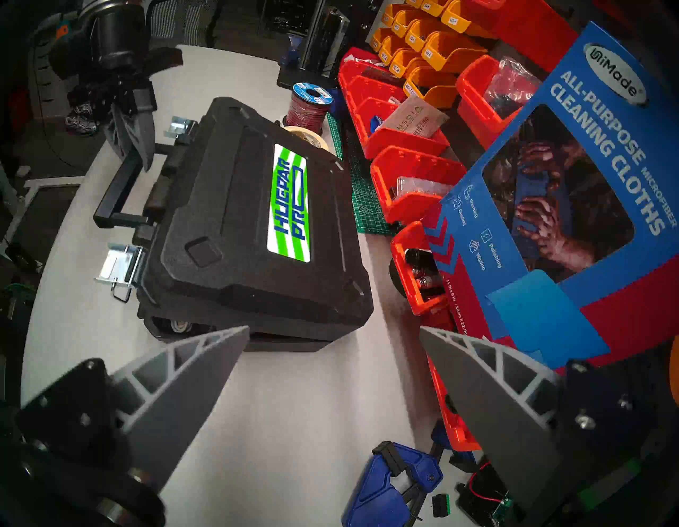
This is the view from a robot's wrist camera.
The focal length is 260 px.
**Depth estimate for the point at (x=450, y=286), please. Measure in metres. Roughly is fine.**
0.24 m

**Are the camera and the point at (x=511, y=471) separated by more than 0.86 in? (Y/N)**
Y

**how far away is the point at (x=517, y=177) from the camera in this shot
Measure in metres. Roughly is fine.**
0.17 m

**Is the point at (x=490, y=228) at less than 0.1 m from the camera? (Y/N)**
N

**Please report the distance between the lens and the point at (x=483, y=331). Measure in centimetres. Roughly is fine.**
20 cm

